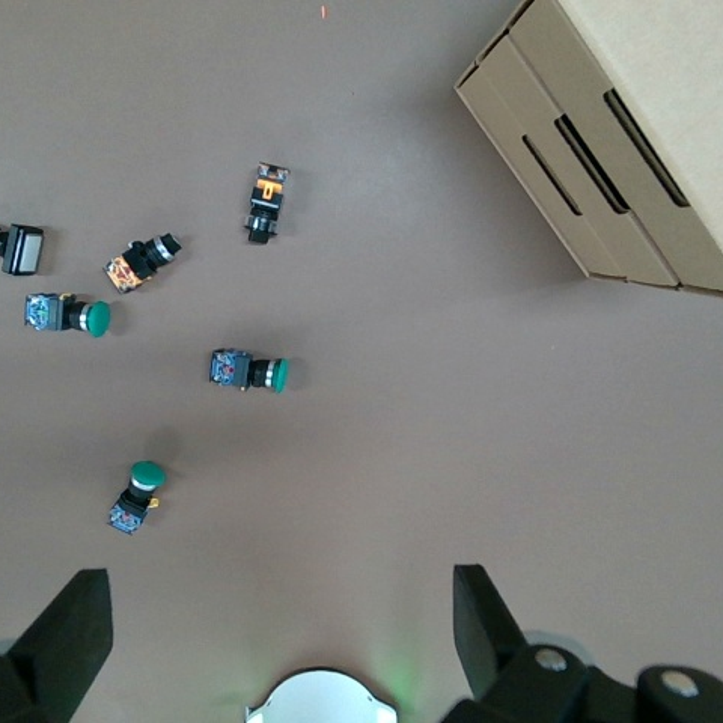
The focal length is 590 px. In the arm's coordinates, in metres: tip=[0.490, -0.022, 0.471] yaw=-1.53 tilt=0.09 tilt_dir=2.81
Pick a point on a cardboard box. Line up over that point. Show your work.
Cardboard box: at (640, 119)
Going straight down, the gripper lands at: (321, 332)
Offset right in the picture ≈ 0.200 m
Offset up in the picture ≈ 0.163 m
Picture right, in the arm's axes = (cos(yaw), sin(yaw)) = (cos(-1.53), sin(-1.53)) = (0.041, -0.999)
Picture up, in the arm's axes = (-sin(yaw), cos(yaw)) = (0.999, 0.041)
Move = offset right × picture right + offset up × picture up = 0.200 × (0.041, -0.999) + 0.163 × (0.999, 0.041) = (0.171, -0.193) m
Goal = tip + move = (0.490, -0.022) + (0.171, -0.193) = (0.661, -0.215) m
Distance to move = √(0.171² + (-0.193)²) = 0.258 m
Already lined up (within 0.02 m)? 0.258 ≥ 0.02, so no
